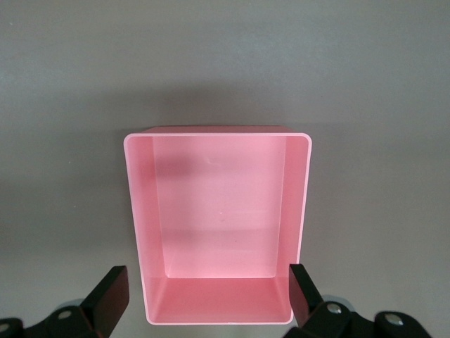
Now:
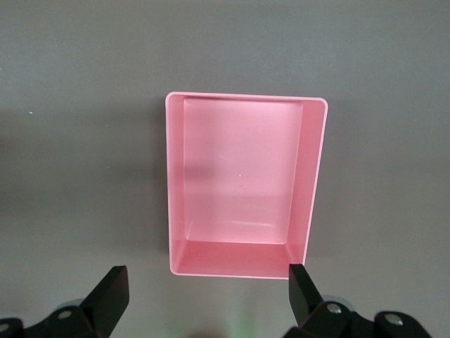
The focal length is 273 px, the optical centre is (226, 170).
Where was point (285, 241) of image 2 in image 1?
[274, 275]
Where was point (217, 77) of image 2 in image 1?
[187, 106]
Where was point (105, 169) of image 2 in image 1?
[71, 209]
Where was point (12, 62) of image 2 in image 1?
out of view
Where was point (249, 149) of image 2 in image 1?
[229, 182]
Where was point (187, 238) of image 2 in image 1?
[168, 275]
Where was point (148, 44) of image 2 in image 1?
[105, 72]
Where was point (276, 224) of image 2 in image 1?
[264, 257]
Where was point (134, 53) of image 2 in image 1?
[90, 83]
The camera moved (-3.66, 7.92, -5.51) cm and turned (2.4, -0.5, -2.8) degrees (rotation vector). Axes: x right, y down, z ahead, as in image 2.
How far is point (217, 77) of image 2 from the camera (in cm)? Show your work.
Match in image 1: (187, 106)
Lens distortion: small
Corrected for the turn = (187, 106) rotated by (-2.4, 0.5, 2.8) degrees = (193, 116)
Disparity in y = 116 - 77 = 39 px
Pixels from centre = 116 - 170 = -54 px
Depth = (focal length · move down - pixels from centre · move ahead) / disparity = (273 · 7.92 - (-54) · (-5.51)) / 39 = (2162.16 - 297.54) / 39 = 1864.62 / 39 = 47.8 cm
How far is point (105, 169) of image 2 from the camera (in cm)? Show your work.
Match in image 1: (71, 209)
Lens distortion: small
Corrected for the turn = (71, 209) rotated by (-2.4, 0.5, 2.8) degrees = (71, 213)
Disparity in y = 213 - 169 = 44 px
Pixels from centre = 213 - 170 = 43 px
Depth = (focal length · move down - pixels from centre · move ahead) / disparity = (273 · 7.92 - 43 · (-5.51)) / 44 = (2162.16 - (-236.93)) / 44 = 2399.09 / 44 = 54.5 cm
